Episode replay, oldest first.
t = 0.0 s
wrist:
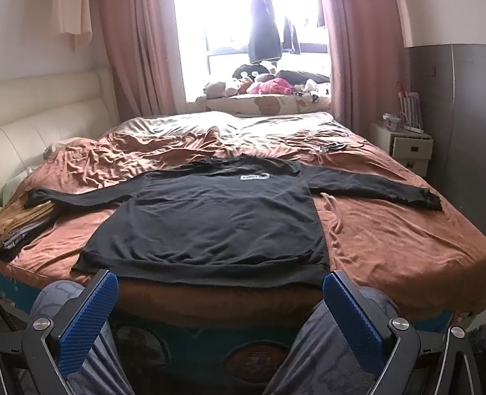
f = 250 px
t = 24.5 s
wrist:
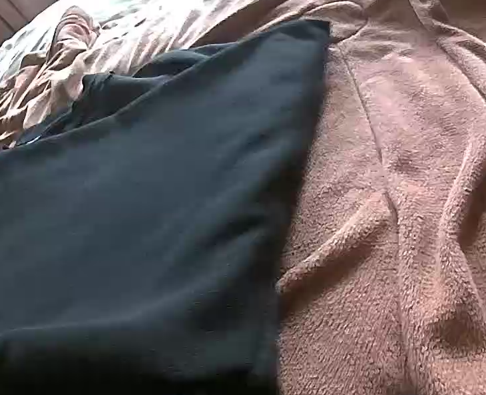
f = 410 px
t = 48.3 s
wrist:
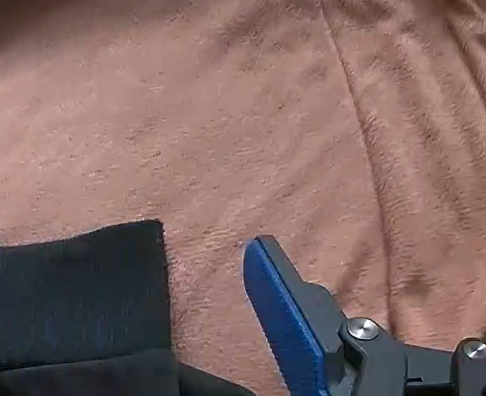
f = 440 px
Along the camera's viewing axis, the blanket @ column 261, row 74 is 0.207 m out.
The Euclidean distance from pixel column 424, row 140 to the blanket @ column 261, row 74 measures 0.083 m.
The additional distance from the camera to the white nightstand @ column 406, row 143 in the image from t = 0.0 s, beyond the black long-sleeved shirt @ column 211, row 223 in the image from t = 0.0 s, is 0.936 m.
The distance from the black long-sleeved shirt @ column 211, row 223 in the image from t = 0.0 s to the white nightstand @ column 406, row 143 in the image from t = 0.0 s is 1.634 m.
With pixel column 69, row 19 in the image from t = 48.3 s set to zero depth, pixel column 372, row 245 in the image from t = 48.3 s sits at -0.041 m.
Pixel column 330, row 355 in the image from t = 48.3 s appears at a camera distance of 0.078 m.
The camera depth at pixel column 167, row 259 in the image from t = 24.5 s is 0.149 m.
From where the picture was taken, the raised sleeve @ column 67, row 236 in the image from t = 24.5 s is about 0.178 m away.
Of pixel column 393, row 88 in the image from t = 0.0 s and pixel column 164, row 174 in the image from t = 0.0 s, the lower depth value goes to pixel column 164, row 174 in the image from t = 0.0 s.
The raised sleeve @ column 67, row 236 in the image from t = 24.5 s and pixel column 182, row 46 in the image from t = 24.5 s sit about 0.235 m from each other.
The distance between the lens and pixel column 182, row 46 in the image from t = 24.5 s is 0.357 m.
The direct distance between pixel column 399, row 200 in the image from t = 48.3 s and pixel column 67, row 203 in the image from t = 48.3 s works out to 0.153 m.
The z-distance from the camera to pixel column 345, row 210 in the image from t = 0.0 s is 0.567 m.
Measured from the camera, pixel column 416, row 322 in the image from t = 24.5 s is 0.111 m away.
